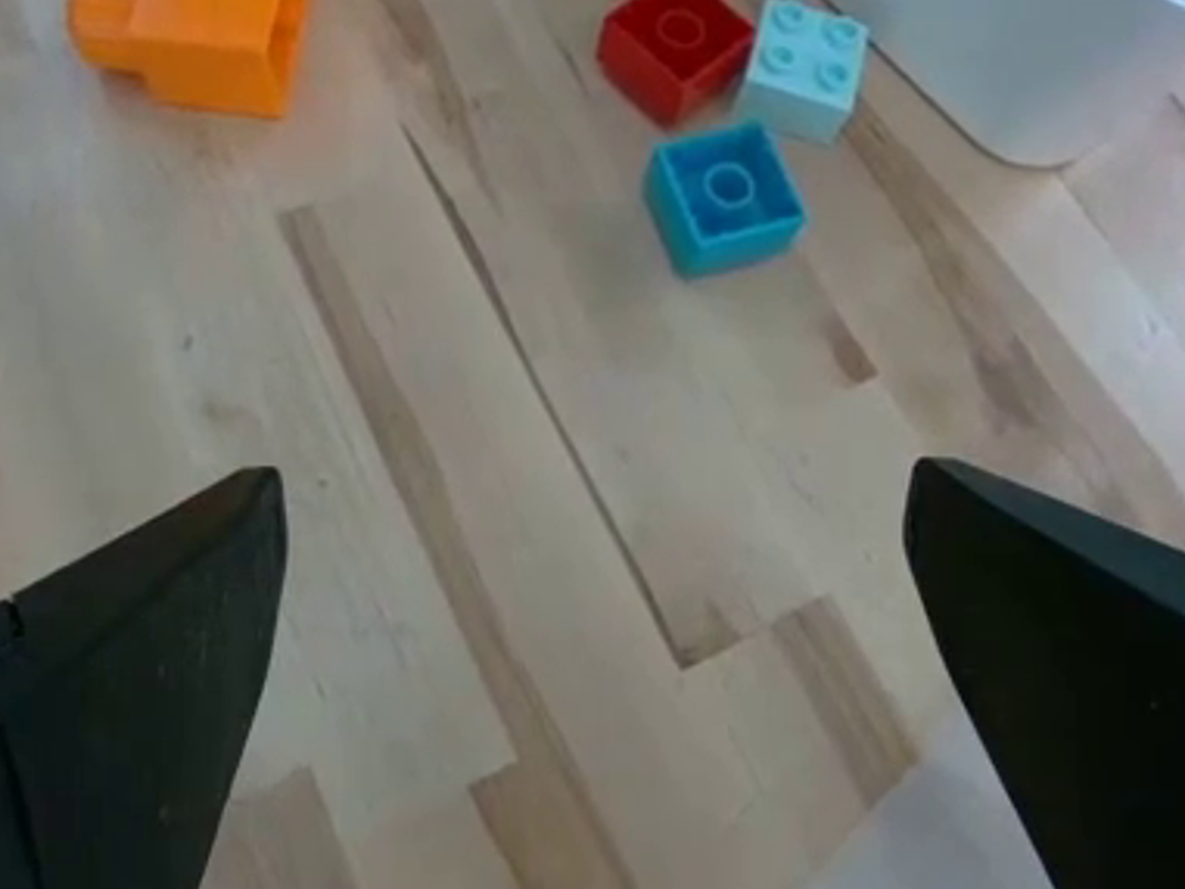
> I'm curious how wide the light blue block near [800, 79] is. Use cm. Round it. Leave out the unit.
3
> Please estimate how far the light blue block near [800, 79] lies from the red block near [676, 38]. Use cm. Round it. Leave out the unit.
4
